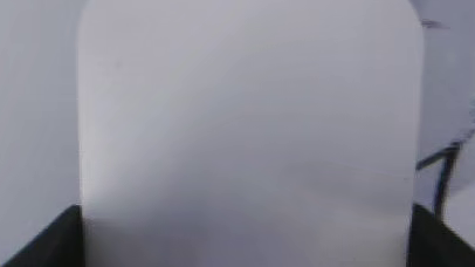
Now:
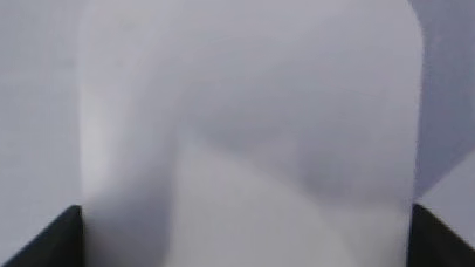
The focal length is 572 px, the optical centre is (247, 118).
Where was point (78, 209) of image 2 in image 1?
on the gripper
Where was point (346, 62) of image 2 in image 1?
out of view
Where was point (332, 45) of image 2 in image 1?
out of view
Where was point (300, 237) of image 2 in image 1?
out of view
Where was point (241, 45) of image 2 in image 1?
out of view
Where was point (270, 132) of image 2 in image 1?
out of view
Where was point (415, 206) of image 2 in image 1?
on the gripper
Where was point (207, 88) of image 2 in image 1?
out of view
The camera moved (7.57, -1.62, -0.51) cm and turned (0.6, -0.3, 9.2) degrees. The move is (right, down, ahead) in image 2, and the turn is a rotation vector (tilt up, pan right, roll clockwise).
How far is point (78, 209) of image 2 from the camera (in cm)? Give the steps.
In image 1: it moves with the camera, so can't triangulate
Depth ≈ 11.3 cm
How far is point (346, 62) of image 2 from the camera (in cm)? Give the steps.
In image 1: out of view, so can't triangulate
Depth ≈ 10.0 cm
